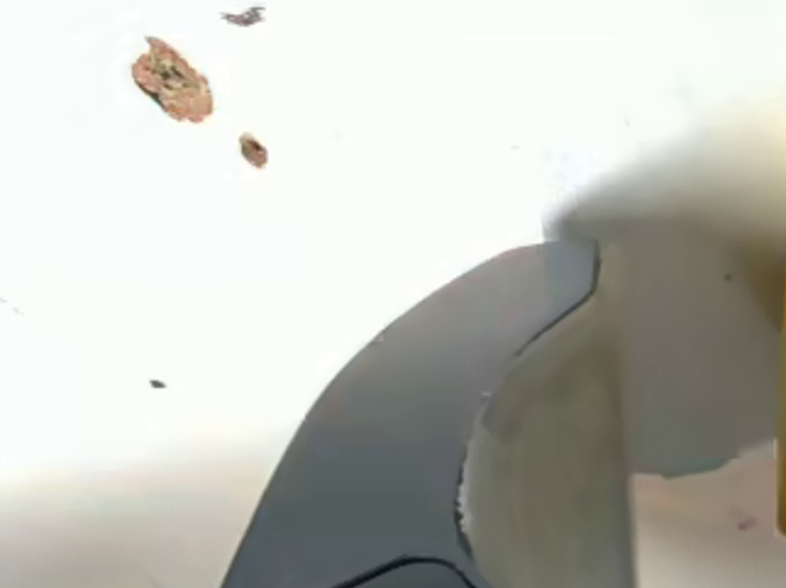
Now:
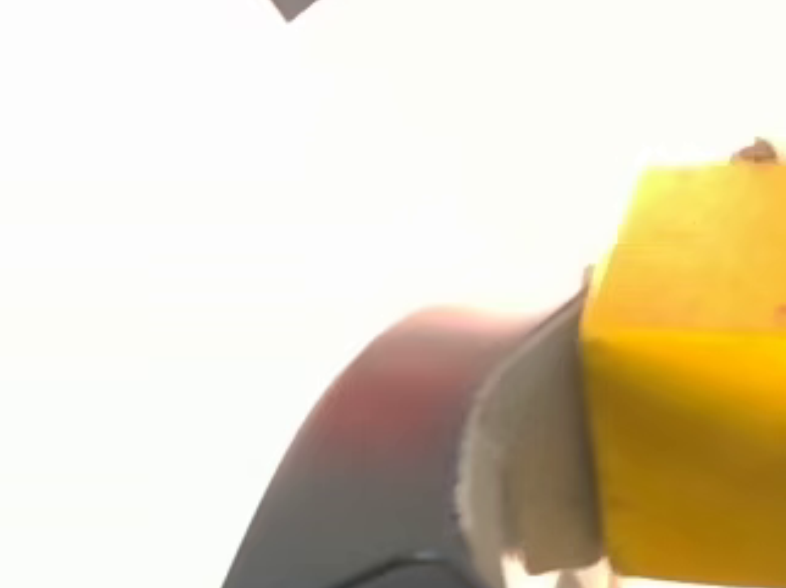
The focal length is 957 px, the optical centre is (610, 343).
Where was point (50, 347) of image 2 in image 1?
out of view
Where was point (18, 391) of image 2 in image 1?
out of view
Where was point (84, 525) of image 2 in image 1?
out of view
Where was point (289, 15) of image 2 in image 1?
out of view
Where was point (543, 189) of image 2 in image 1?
out of view
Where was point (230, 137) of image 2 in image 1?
out of view
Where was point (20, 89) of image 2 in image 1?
out of view
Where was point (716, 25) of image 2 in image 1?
out of view
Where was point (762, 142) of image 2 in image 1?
[160, 44]
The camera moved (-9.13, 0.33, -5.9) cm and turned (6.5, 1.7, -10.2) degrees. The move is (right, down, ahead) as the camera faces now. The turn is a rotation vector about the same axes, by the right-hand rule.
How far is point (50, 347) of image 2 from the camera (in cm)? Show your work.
Match in image 1: out of view, so can't triangulate
Estimated depth: about 27.1 cm
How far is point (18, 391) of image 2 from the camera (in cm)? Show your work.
Match in image 1: out of view, so can't triangulate
Estimated depth: about 28.3 cm
